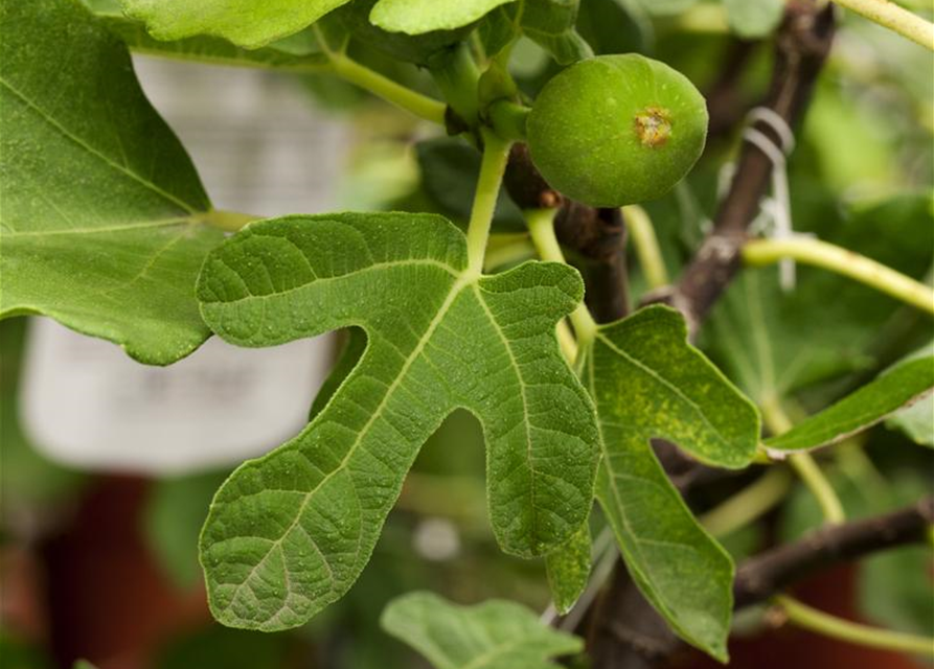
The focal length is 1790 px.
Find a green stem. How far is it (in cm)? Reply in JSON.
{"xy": [486, 197], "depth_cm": 34.6}
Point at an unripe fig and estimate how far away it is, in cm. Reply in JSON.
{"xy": [617, 130], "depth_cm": 31.4}
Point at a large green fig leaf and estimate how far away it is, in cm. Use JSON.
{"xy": [389, 401], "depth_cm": 32.5}
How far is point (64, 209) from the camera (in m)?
0.357
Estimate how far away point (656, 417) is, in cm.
35.3
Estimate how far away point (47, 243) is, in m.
0.347
